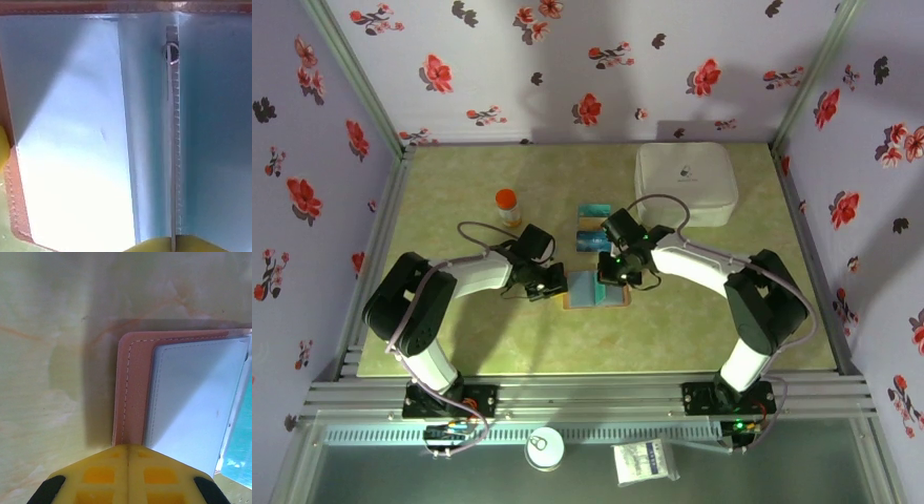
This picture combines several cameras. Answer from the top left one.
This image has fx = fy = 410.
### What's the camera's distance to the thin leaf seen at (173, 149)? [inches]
5.5 in

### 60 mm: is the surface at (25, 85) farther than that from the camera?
Yes

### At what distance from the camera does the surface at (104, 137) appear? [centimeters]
14.9 cm

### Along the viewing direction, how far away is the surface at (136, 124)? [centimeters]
14.0 cm

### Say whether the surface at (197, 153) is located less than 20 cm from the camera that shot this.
Yes

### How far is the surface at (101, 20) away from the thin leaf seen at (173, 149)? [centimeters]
4.9 cm

